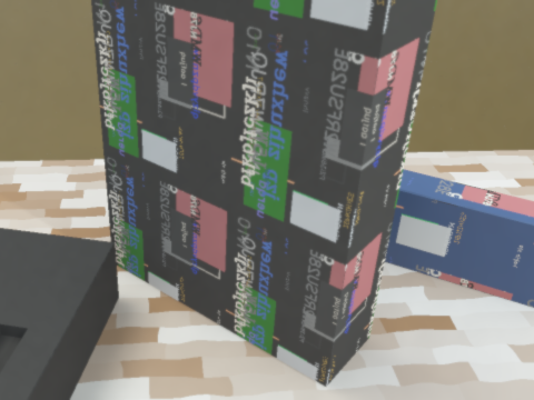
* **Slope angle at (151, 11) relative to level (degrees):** 90
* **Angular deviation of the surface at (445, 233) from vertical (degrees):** 0
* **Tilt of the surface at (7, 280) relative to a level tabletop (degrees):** 0
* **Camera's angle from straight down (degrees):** 58
